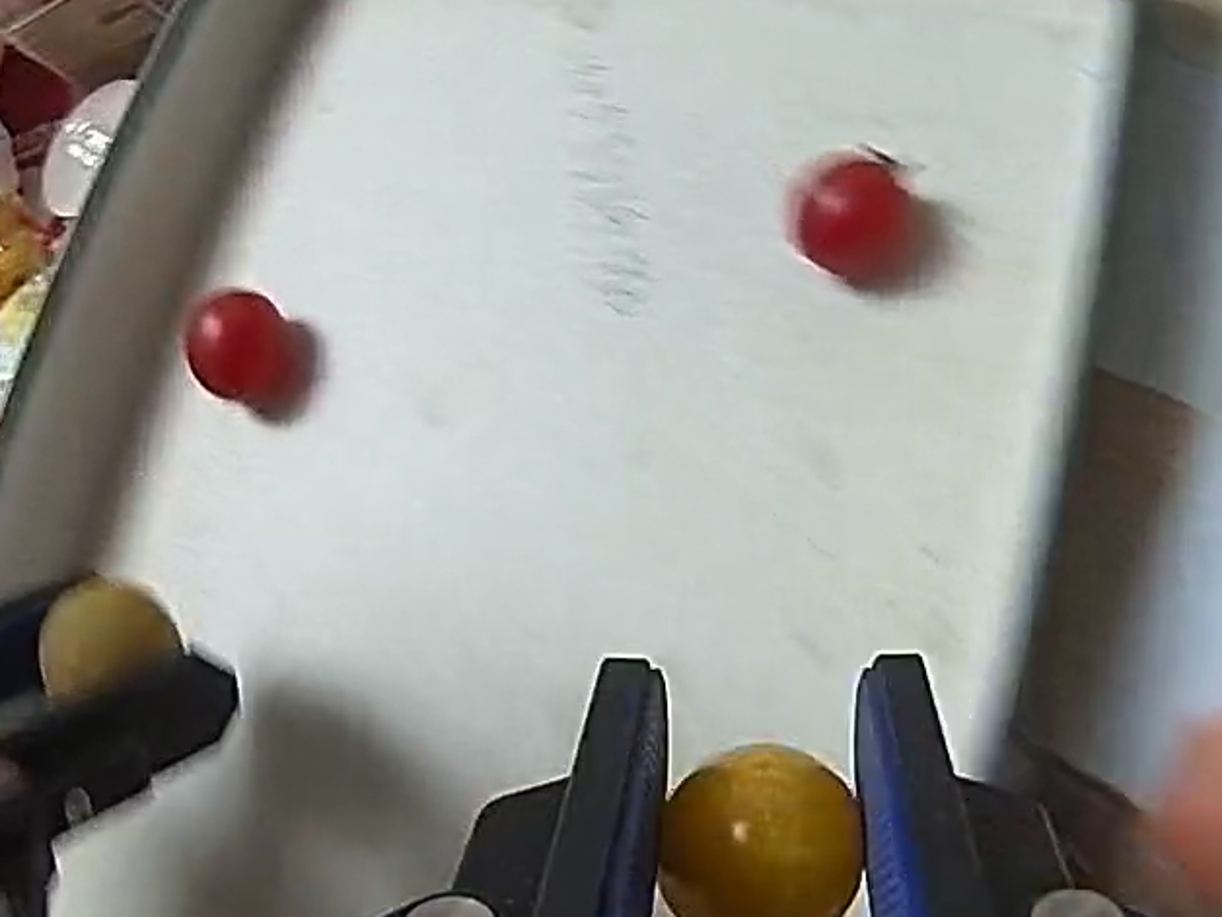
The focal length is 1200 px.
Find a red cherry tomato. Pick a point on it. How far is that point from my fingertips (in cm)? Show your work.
Where the fingertips would meet: pixel (764, 726), depth ≈ 12.9 cm
Red cherry tomato: pixel (853, 205), depth ≈ 19.8 cm
Ahead = object depth − fingertip depth = 19.8 − 12.9 = 6.9 cm
Right of the fingertips ≈ 1.5 cm
Down from the fingertips ≈ -6.8 cm
Distance = √(ahead² + right² + down²) = √(6.9² + 1.5² + (-6.8)²) = 9.8 cm
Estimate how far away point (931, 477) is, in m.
0.195
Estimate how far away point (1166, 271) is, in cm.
19.9
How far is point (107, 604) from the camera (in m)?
0.174
